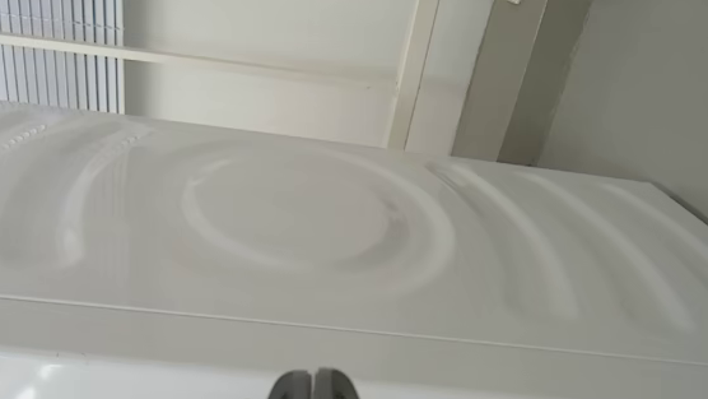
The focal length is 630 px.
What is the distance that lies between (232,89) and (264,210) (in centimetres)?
70.0

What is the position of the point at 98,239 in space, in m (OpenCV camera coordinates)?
(-0.177, 0.027, 0.418)

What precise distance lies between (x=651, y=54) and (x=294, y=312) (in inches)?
27.20

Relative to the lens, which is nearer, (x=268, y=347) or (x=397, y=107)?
(x=268, y=347)

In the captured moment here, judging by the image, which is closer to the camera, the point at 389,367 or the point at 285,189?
the point at 389,367

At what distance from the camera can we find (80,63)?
1.063 m

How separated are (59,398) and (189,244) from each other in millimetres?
131

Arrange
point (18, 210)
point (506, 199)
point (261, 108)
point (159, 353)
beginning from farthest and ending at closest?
1. point (261, 108)
2. point (506, 199)
3. point (18, 210)
4. point (159, 353)

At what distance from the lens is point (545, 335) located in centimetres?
39.0

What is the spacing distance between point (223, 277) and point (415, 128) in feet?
2.803

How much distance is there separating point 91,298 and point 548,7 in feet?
3.052

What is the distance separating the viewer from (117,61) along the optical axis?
1073mm

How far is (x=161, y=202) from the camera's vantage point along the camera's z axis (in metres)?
0.469

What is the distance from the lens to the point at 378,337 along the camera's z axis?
365 mm

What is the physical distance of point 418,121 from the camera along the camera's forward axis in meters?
1.202

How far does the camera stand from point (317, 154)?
23.67 inches

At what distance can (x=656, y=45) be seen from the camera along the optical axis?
2.823 feet

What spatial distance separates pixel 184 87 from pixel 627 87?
2.299 ft

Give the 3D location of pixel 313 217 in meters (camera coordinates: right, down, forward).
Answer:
(-0.033, 0.014, 0.484)

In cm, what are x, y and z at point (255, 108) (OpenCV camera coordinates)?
(-18.2, -16.1, 114.9)

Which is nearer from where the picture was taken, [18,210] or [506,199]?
[18,210]

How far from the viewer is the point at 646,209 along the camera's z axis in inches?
23.97

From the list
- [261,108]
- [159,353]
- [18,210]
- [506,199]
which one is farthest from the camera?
[261,108]
